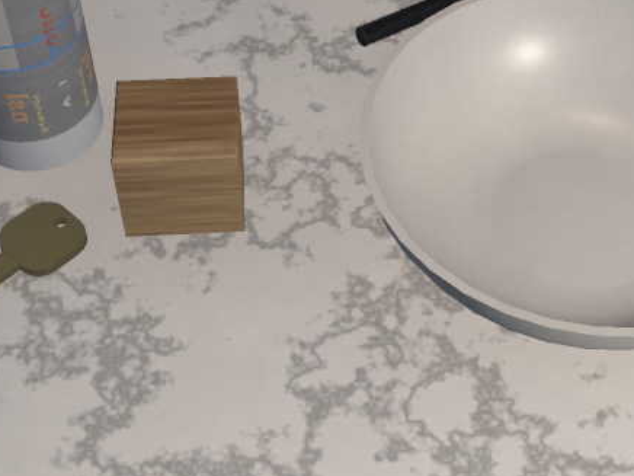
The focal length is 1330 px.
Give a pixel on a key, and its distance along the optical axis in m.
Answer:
(26, 251), 0.435 m

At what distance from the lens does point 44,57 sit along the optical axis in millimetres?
423

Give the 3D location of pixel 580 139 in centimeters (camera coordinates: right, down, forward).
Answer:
(9.2, -3.5, 46.0)

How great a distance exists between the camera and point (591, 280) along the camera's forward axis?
423 millimetres

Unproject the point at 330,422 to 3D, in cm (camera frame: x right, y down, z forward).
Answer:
(0.4, 5.5, 39.8)

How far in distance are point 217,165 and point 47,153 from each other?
0.073 m

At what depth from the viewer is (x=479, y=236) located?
0.434 meters

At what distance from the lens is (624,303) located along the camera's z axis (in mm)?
417

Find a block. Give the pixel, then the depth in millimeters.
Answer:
(179,156), 413 millimeters

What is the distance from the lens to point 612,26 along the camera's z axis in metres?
0.457

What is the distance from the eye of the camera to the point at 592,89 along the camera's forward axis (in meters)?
0.463

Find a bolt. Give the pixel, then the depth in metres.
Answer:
(425,8), 0.490 metres

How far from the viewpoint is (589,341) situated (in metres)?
0.369

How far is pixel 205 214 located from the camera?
0.434 meters
